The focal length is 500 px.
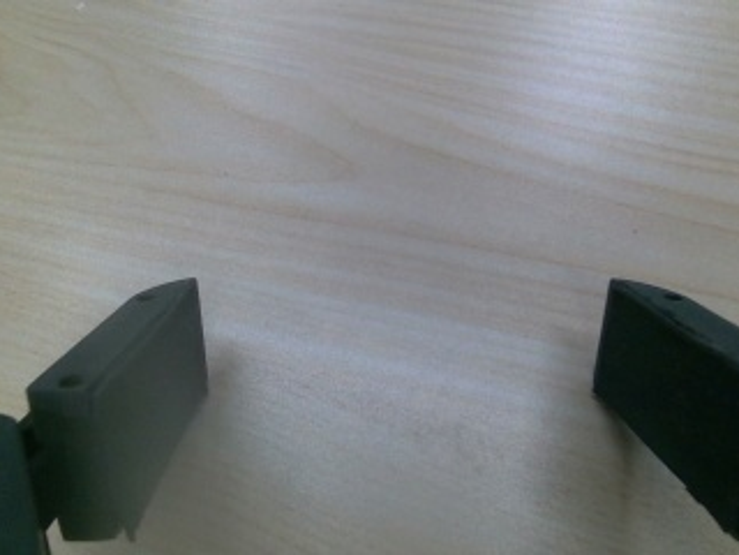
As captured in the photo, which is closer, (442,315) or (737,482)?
(737,482)

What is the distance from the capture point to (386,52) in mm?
157

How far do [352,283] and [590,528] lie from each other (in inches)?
2.97

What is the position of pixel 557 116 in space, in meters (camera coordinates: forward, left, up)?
(0.147, -0.055, 0.047)

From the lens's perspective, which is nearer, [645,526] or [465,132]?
[645,526]

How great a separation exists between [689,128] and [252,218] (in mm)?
125

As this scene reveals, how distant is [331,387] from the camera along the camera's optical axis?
0.389ft

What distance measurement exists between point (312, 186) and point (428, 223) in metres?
0.03

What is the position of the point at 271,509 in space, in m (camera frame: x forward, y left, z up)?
(0.108, 0.021, -0.050)

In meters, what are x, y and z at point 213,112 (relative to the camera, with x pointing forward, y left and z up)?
(0.150, 0.047, 0.050)

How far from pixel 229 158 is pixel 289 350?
0.197ft

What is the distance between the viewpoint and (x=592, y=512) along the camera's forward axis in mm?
107

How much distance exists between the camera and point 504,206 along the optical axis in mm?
136

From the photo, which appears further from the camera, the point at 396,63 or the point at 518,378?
the point at 396,63

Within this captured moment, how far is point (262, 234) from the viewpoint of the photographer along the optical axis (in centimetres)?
13.4

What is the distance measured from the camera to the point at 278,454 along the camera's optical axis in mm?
113

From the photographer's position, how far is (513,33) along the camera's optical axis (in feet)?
0.52

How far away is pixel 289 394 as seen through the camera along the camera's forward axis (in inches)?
4.65

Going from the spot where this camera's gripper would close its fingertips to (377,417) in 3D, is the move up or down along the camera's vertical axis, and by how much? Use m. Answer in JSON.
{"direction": "down", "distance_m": 0.026}

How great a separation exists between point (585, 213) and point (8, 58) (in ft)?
0.61

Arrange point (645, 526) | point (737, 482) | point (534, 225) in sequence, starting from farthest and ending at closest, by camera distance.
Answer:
point (534, 225)
point (645, 526)
point (737, 482)

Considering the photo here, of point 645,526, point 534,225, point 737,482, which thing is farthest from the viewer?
point 534,225

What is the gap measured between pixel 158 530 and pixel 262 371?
40mm

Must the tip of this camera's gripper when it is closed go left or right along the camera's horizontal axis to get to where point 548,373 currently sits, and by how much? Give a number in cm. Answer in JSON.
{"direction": "right", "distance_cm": 3.6}

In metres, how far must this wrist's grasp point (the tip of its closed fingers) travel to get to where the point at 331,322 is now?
0.02

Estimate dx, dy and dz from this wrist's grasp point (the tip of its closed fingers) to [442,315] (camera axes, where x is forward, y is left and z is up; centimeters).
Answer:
(1.2, -1.2, -0.3)

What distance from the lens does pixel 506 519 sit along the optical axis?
10.6 cm
